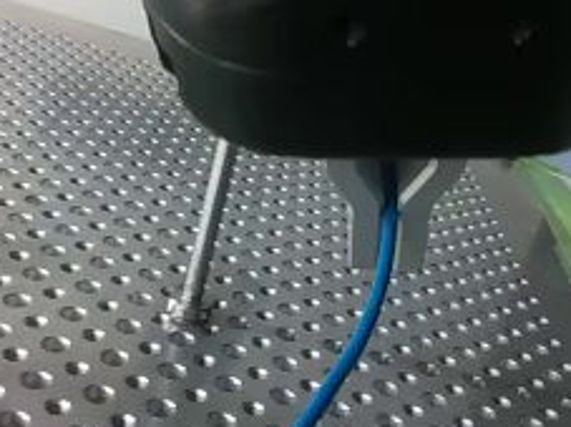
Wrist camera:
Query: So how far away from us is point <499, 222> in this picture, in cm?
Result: Around 49 cm.
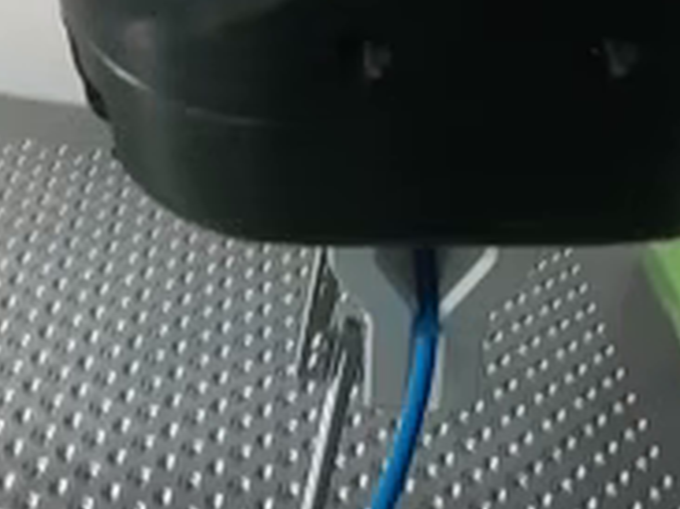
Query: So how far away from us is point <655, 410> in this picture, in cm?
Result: Around 55 cm.
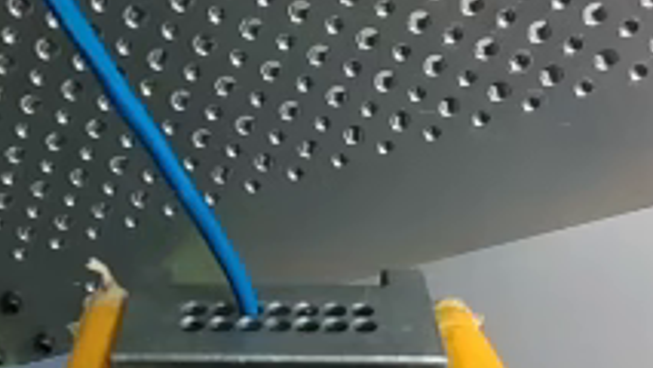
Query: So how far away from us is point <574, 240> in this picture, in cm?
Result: Around 43 cm.
